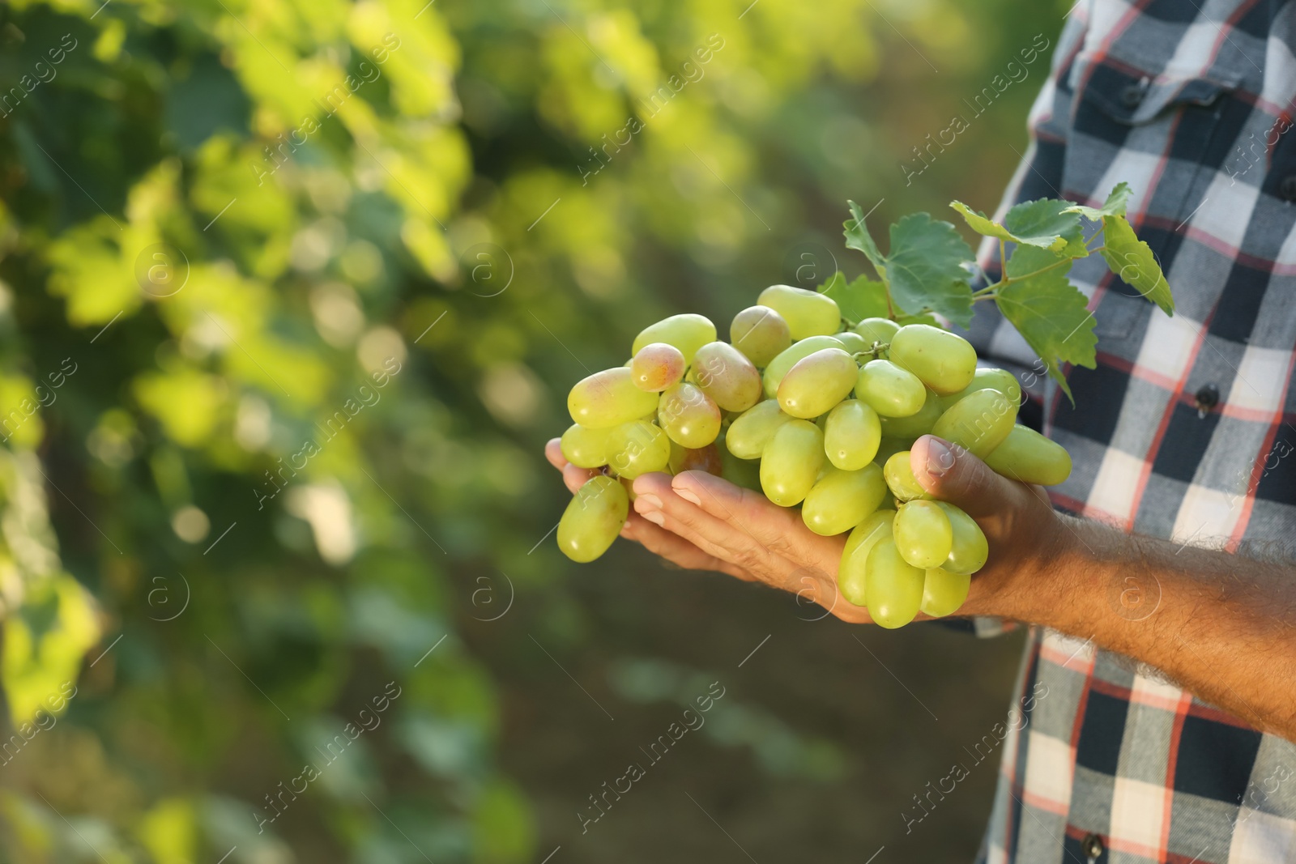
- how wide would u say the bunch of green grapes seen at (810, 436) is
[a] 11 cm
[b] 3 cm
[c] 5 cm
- a
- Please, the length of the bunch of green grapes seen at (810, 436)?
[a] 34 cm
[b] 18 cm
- b
